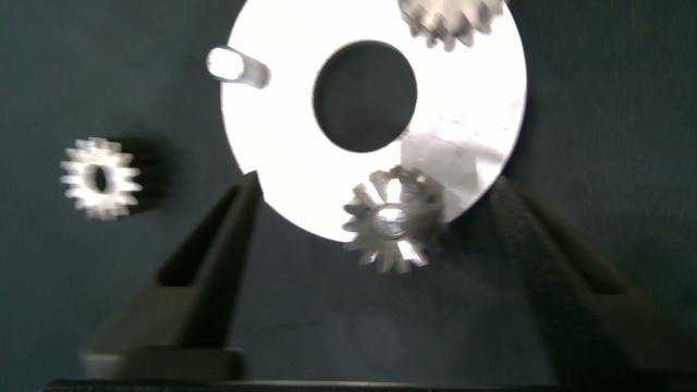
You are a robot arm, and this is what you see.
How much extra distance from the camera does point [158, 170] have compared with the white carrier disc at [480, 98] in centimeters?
The difference in camera distance, point [158, 170] minus the white carrier disc at [480, 98], is 4.2 cm.
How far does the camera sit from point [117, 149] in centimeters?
Judging by eye, point [117, 149] is 17.4 cm from the camera.
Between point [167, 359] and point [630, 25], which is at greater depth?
Of point [167, 359] and point [630, 25], the one with the larger depth is point [630, 25].
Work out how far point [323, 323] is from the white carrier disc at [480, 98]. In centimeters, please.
The Euclidean distance from point [323, 323] to the white carrier disc at [480, 98] measures 13.5 cm.
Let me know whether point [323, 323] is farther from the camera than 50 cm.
No.
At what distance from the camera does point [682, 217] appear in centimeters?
The distance from the camera to point [682, 217] is 14.6 cm.
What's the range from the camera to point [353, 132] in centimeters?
Measured from the camera, point [353, 132] is 16.7 cm away.
